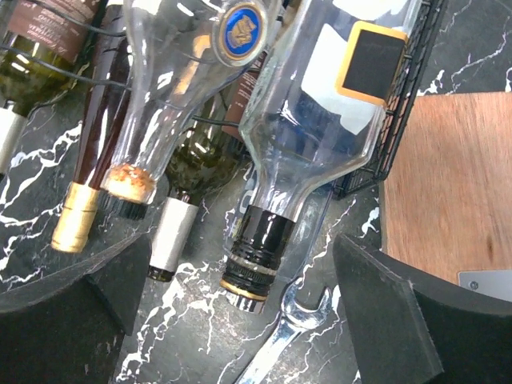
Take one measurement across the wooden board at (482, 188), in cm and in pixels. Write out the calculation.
True size: about 16.8 cm
Endpoints: (482, 94), (482, 269)
Size in pixels = 269 - 94 = 175 px
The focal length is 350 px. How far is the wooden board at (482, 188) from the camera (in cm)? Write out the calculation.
Depth = focal length * true size / size in pixels = 350 * 16.8 / 175 = 33.6 cm
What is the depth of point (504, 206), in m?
0.325
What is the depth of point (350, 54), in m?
0.175
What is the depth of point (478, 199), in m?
0.327
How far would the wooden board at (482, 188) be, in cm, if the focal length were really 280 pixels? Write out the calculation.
Depth = focal length * true size / size in pixels = 280 * 16.8 / 175 = 26.9 cm
